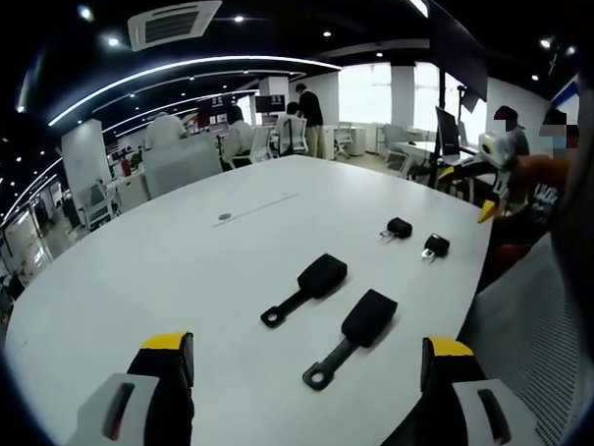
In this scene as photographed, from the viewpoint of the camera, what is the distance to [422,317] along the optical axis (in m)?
0.24

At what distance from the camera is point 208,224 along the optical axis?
1.786 feet

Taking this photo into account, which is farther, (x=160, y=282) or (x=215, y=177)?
(x=215, y=177)

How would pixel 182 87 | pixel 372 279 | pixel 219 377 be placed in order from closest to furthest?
pixel 219 377 → pixel 372 279 → pixel 182 87

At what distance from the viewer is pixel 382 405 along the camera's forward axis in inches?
5.88

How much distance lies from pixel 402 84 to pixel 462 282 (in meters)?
5.10

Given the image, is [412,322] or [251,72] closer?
[412,322]

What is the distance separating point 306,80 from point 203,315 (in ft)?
23.05

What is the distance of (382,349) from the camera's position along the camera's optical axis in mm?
215

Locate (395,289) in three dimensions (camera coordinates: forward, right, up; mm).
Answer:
(300, 160, -107)

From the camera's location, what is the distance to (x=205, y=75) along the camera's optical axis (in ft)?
13.95

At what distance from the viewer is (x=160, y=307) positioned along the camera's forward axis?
0.29m

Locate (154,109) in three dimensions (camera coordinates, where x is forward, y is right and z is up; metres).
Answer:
(4.783, -4.594, 3.734)

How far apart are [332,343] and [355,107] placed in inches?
224.88

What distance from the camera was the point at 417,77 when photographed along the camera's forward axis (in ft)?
10.51

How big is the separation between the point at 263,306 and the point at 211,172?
42.04 inches

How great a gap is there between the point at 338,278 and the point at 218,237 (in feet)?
1.01

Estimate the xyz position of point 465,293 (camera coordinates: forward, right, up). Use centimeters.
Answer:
(26.0, 29.7, -11.8)

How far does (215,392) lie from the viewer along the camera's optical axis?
17.6 centimetres

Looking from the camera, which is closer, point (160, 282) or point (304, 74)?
point (160, 282)

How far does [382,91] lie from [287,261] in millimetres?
5311

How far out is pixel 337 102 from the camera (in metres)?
5.08

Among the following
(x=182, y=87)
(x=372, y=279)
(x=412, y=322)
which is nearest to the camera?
(x=412, y=322)
